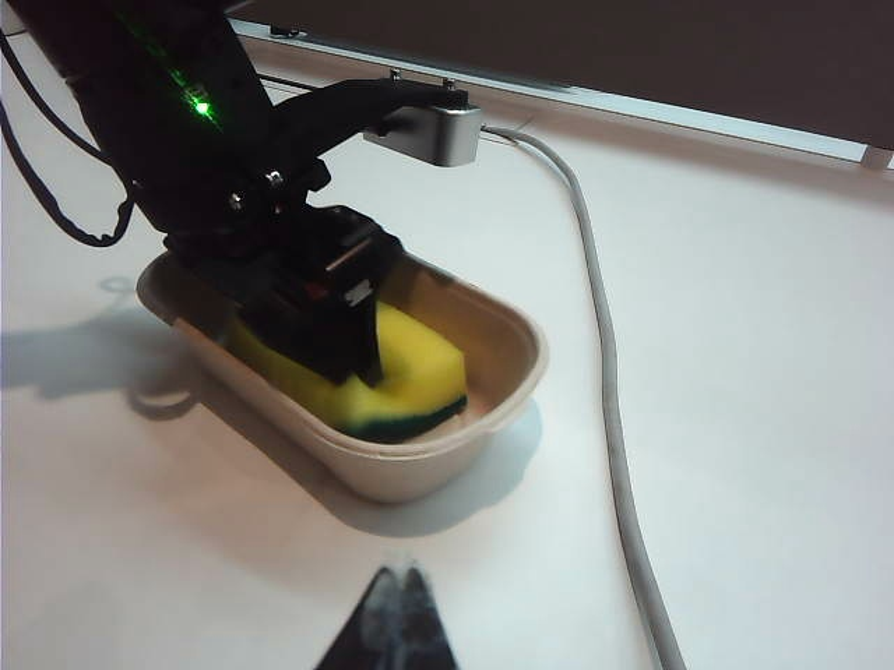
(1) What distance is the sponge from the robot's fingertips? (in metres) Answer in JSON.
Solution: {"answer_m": 0.166}
